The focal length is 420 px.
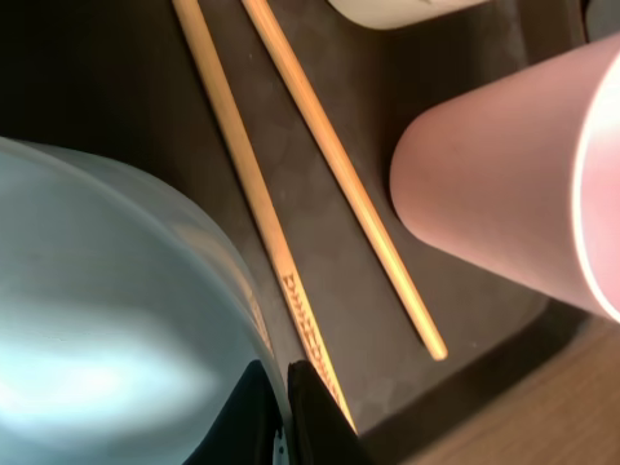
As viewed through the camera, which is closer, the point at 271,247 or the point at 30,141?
the point at 30,141

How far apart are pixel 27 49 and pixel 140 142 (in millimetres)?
39

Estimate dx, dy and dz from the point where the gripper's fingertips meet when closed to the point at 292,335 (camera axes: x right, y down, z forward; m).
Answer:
(0.002, 0.005, 0.064)

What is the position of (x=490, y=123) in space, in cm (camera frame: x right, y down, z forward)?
(4.8, -2.9, 11.7)

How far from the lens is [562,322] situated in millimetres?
209

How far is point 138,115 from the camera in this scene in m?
0.127

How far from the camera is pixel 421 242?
0.179 meters

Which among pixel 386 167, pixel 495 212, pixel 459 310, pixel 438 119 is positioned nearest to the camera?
pixel 495 212

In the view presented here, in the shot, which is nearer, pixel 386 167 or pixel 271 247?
pixel 271 247

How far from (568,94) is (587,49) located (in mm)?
16

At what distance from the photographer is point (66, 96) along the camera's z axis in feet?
0.388

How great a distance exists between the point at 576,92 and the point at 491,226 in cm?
3.8

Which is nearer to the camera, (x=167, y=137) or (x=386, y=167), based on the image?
(x=167, y=137)

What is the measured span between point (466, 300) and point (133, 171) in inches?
5.89

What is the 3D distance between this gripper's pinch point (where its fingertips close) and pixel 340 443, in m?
0.039

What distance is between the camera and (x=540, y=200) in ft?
0.324

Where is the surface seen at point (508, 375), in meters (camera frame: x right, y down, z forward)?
(0.092, 0.067, 0.203)

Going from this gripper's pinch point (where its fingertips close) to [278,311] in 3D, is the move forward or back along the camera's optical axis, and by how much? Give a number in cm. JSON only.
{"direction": "forward", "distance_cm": 6.1}

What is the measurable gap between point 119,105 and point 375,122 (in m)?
0.092

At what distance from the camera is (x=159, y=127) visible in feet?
0.428

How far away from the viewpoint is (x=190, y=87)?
13.3 cm

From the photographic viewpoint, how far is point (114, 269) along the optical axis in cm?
11.9

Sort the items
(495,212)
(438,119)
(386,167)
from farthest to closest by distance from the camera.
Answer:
(386,167)
(438,119)
(495,212)

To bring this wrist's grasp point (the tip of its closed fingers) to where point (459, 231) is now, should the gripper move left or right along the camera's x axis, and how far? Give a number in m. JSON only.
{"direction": "right", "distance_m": 0.055}

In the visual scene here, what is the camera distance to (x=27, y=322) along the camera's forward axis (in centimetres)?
11.8

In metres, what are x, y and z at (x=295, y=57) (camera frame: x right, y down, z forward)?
(-0.005, -0.059, 0.142)
